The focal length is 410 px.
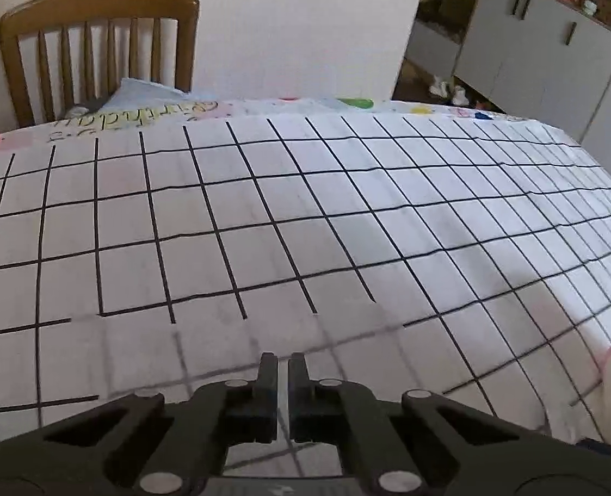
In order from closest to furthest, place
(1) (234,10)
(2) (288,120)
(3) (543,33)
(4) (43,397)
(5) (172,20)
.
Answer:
(4) (43,397), (2) (288,120), (5) (172,20), (1) (234,10), (3) (543,33)

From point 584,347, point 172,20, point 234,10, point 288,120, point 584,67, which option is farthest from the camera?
point 584,67

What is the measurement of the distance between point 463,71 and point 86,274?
264.2cm

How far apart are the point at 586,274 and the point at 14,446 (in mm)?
397

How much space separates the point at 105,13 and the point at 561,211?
33.92 inches

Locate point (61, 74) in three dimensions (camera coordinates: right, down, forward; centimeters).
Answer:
(-54.9, -40.6, 74.8)

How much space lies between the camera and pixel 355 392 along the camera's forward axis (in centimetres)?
9.8

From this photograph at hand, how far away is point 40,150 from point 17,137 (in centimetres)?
4.7

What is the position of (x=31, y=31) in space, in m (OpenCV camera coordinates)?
(-0.565, -0.466, 0.623)

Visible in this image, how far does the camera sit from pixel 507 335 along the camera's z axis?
0.785 feet

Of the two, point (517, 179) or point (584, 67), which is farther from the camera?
point (584, 67)

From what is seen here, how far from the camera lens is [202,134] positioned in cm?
32.5

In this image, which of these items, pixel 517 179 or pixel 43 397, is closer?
pixel 43 397

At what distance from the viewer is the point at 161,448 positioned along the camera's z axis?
2.60 inches

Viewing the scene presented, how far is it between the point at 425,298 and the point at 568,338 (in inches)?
4.81

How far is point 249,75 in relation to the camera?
1046mm

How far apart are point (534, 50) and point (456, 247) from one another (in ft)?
7.157

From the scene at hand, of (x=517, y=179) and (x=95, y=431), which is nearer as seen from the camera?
(x=95, y=431)

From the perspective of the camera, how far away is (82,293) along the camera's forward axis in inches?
7.94

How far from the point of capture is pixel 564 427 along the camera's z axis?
0.641 feet

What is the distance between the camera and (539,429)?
0.194 metres

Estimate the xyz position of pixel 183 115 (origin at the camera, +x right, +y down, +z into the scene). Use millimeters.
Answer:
(-109, -122, 345)

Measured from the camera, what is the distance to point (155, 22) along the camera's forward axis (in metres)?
0.720
